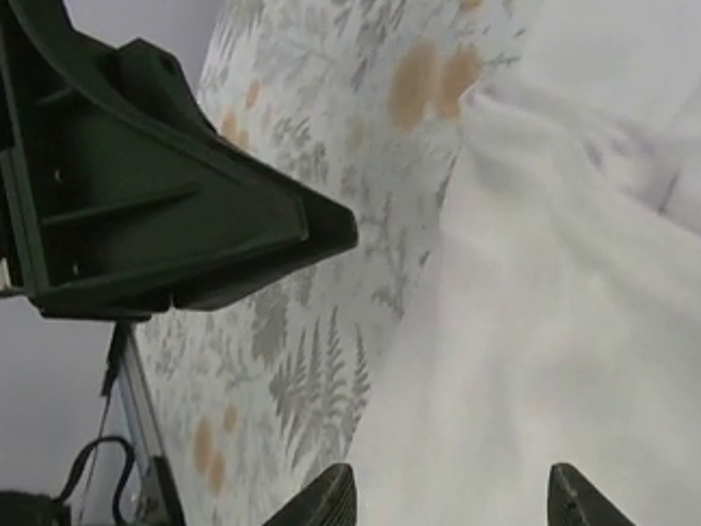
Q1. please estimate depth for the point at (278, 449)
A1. 0.462 m

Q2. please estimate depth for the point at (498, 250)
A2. 0.303 m

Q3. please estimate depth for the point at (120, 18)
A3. 0.745 m

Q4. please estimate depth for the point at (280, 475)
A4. 0.453 m

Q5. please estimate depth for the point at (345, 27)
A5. 0.478 m

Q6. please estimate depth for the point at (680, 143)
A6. 0.236 m

